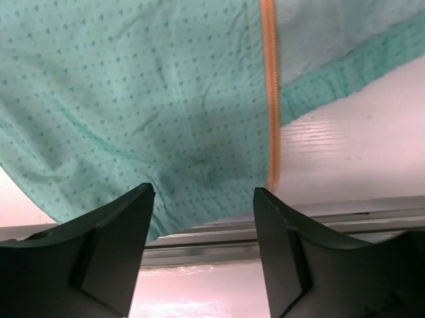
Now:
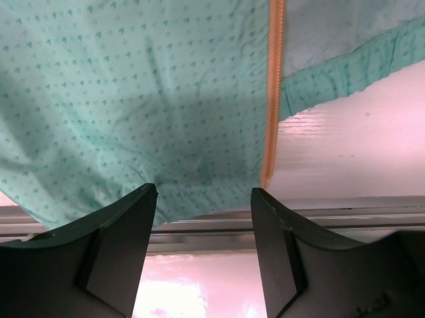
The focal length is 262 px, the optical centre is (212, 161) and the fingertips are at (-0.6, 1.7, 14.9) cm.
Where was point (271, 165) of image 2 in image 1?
[277, 169]
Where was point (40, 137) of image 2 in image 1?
[63, 151]
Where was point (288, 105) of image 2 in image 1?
[291, 109]
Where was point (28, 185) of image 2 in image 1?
[51, 194]
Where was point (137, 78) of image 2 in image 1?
[150, 94]
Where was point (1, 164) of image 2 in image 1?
[30, 177]
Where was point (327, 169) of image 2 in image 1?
[337, 173]
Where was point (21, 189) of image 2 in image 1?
[46, 199]
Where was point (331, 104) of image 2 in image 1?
[332, 108]
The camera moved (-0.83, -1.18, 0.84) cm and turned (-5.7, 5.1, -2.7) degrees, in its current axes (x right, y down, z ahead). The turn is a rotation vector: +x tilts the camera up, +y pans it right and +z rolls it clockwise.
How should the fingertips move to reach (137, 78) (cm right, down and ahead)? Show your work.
In image 1: (150, 94)
Lens distortion: small
Corrected for the turn = (150, 94) rotated by (5.7, -5.1, 2.7) degrees = (126, 60)
Disparity in y = 60 - 78 = -18 px
Pixels from centre = 60 - 161 = -101 px
Depth = (focal length · move down - pixels from centre · move ahead) / disparity = (262 · (-1.18) - (-101) · 0.84) / (-18) = (-309.16 - (-84.84)) / (-18) = -224.32 / (-18) = 12.5 cm
Right of the camera = (x - centre x) · depth / focal length = (137 - 212) · 12.5 / 262 = -3.6 cm
Down from the camera = (y - centre y) · depth / focal length = (78 - 161) · 12.5 / 262 = -4.0 cm
From the fingertips = (right, down, depth) - fingertips = (-3.6, -4.0, 12.5) - (-0.6, 1.7, 14.9) = (-3.0, -5.7, -2.4) cm
Between the fingers? no
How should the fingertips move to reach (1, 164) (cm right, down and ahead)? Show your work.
In image 1: (30, 177)
Lens distortion: small
Corrected for the turn = (30, 177) rotated by (5.7, -5.1, 2.7) degrees = (-7, 141)
Disparity in y = 141 - 164 = -23 px
Pixels from centre = 141 - 161 = -20 px
Depth = (focal length · move down - pixels from centre · move ahead) / disparity = (262 · (-1.18) - (-20) · 0.84) / (-23) = (-309.16 - (-16.8)) / (-23) = -292.36 / (-23) = 12.7 cm
Right of the camera ≈ -10.4 cm
Down from the camera ≈ 0.2 cm
From the fingertips = (right, down, depth) - fingertips = (-10.4, 0.2, 12.7) - (-0.6, 1.7, 14.9) = (-9.8, -1.5, -2.2) cm
Between the fingers? no
